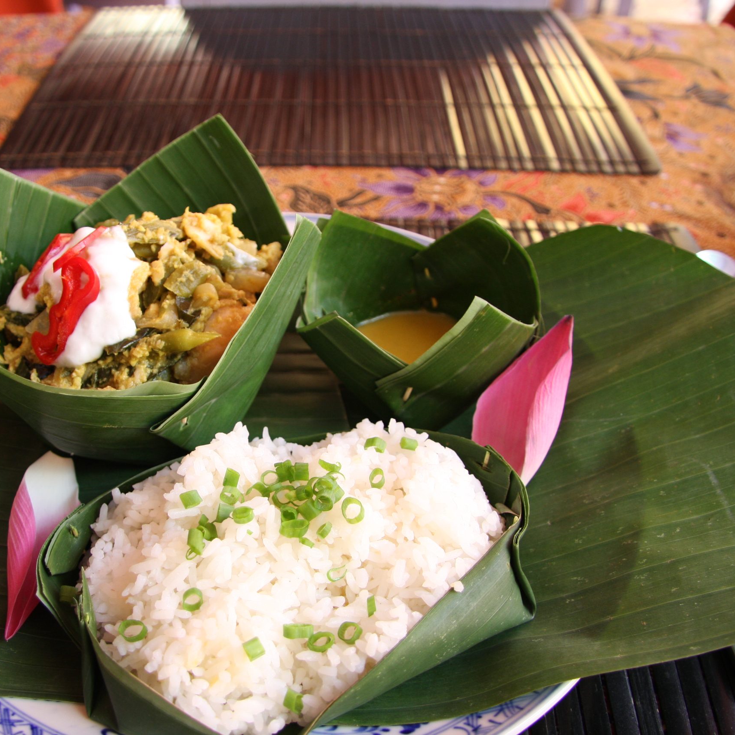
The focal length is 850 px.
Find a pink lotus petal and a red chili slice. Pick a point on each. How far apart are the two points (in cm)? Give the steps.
Pink lotus petal: pixel (34, 529), depth ≈ 30.8 cm
Red chili slice: pixel (67, 305), depth ≈ 32.8 cm
Difference in the image plane ≈ 8.2 cm
Depth difference = 32.8 - 30.8 = 2.0 cm
Straight-line distance = √(difference in the image plane² + depth difference²) = √(8.2² + 2.0²) = 8.4 cm
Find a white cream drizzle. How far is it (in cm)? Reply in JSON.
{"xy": [106, 302], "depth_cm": 32.5}
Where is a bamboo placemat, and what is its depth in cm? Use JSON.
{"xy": [337, 89], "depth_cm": 61.4}
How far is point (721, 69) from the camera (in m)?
0.630
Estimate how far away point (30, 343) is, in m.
0.344
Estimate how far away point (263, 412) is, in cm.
37.4
